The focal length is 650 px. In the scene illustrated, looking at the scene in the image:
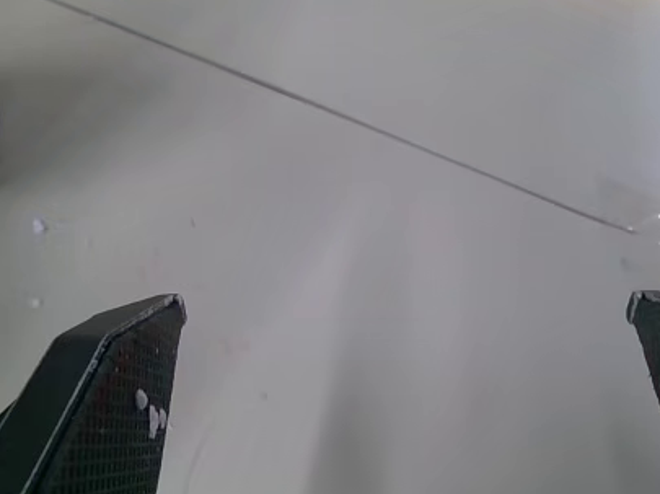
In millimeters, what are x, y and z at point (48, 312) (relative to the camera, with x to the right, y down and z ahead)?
(-80, 18, 178)

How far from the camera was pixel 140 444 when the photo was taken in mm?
78

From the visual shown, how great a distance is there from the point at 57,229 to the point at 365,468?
11.7cm

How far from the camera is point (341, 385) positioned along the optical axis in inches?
7.28

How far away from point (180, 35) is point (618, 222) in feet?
0.637

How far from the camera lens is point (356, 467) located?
171 millimetres

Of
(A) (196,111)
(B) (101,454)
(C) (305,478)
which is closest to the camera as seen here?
(B) (101,454)

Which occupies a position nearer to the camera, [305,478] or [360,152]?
[305,478]

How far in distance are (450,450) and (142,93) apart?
6.51 inches

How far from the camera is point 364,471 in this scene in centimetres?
17.1

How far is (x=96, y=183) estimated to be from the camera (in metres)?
0.208

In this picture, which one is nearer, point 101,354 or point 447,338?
point 101,354

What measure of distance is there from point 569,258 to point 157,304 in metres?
0.190

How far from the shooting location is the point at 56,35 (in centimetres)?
24.5

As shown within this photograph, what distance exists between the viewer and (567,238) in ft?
0.820

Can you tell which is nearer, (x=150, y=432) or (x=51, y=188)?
(x=150, y=432)

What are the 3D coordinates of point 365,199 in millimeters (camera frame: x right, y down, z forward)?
(13, -17, 234)

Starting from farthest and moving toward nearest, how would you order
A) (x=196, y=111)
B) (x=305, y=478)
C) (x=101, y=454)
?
(x=196, y=111) → (x=305, y=478) → (x=101, y=454)

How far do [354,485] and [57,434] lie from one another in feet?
0.395

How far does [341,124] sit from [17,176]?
0.395 feet

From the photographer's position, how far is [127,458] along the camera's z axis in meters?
0.074

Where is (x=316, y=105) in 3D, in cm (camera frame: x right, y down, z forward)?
(-0.5, -5.7, 26.1)

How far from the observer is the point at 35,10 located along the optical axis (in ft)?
0.818
